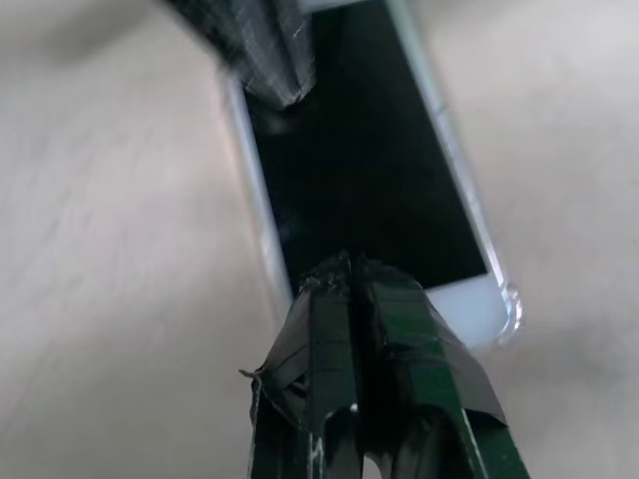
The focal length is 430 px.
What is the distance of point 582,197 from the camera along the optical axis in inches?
4.79

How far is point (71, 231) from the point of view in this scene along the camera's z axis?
109mm

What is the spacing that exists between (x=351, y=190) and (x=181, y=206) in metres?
0.04

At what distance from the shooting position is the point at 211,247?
0.357ft

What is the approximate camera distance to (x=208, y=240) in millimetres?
109

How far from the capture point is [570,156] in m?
0.12

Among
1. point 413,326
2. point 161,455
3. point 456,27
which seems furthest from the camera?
point 456,27

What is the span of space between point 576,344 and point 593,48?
90mm

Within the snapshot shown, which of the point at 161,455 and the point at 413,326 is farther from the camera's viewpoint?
the point at 161,455

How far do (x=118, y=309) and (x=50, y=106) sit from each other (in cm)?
6.2

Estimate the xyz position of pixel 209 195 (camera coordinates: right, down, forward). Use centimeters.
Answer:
(-2.9, -1.1, 11.1)

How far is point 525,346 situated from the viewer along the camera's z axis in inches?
4.40

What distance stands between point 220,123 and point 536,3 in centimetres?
10.4

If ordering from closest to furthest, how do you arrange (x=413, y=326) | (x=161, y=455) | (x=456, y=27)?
(x=413, y=326) → (x=161, y=455) → (x=456, y=27)

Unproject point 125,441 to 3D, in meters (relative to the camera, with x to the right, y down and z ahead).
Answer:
(-0.046, 0.048, 0.098)

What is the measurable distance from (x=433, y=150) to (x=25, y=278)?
11.5 cm

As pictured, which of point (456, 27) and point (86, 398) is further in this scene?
point (456, 27)

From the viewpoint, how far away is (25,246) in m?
0.11

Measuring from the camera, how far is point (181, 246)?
108 mm

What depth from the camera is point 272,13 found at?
0.10 m

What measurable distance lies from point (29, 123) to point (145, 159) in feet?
0.12

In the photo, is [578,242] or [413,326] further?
[578,242]

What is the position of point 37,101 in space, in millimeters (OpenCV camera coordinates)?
(-80, -39, 117)
